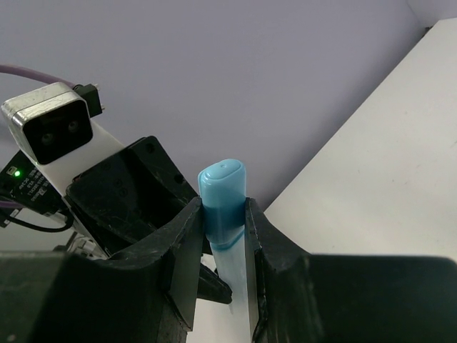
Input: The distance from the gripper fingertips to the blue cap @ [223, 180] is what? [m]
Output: approximately 0.023 metres
